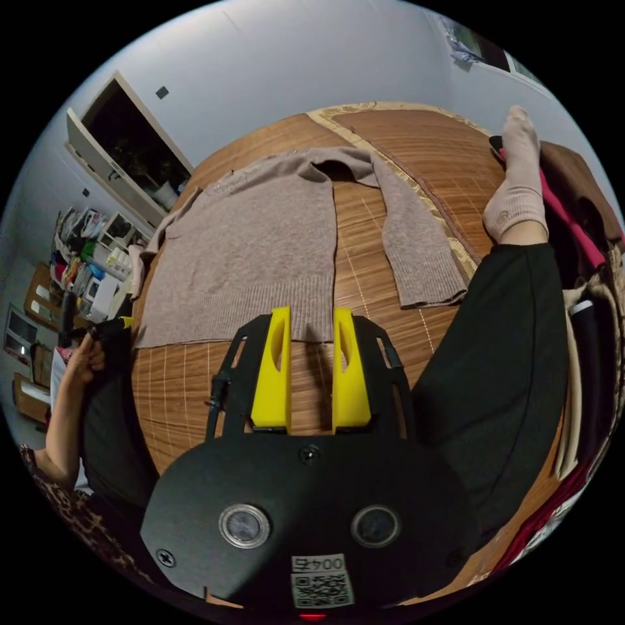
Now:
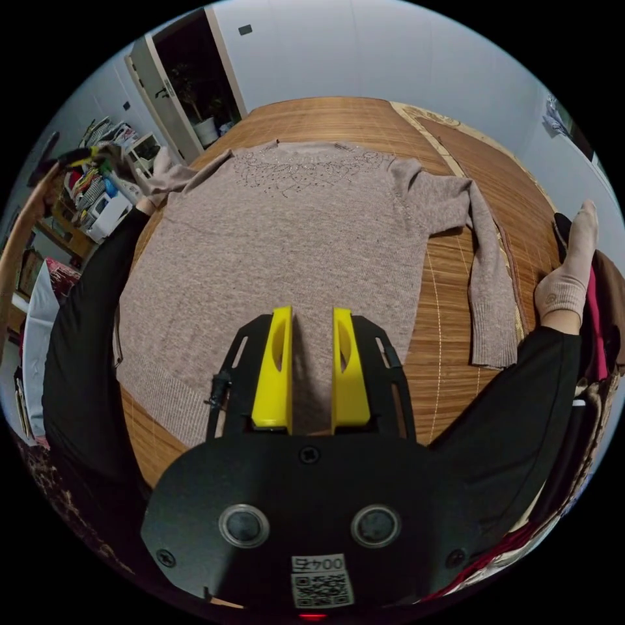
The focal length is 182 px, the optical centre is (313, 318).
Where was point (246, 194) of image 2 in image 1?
[200, 249]
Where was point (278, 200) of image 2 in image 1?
[221, 245]
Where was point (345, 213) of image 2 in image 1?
[267, 235]
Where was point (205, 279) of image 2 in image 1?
[184, 322]
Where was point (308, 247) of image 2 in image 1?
[244, 273]
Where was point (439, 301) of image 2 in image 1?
[356, 271]
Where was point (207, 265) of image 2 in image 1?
[183, 312]
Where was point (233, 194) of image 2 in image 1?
[191, 252]
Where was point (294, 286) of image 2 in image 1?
[239, 305]
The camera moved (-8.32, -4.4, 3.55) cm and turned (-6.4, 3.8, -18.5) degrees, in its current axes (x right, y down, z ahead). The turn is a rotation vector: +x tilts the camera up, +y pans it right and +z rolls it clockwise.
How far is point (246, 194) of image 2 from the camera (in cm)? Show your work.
Same point in image 1: (200, 249)
Lens distortion: too large to triangulate
Depth: about 25.9 cm
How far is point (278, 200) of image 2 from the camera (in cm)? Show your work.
Same point in image 1: (221, 245)
Lens distortion: too large to triangulate
Depth: about 24.3 cm
